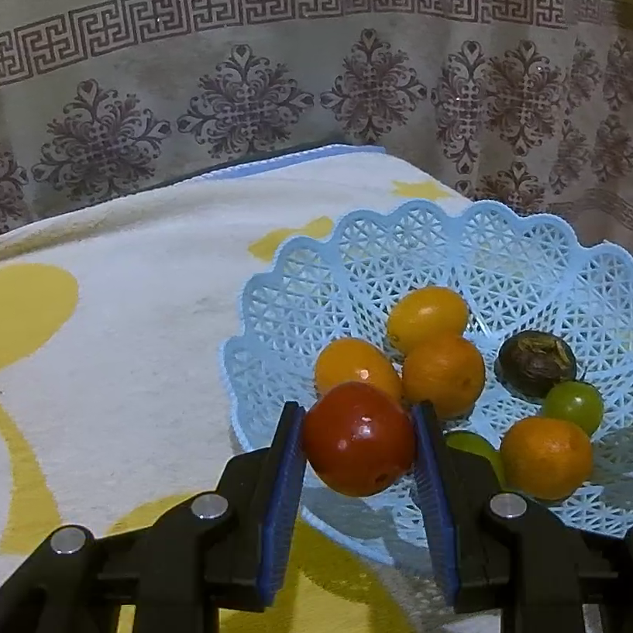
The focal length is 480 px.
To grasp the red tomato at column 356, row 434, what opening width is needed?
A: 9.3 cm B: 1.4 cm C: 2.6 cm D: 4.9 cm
C
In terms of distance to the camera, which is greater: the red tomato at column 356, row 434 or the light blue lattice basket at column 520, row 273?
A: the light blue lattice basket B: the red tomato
A
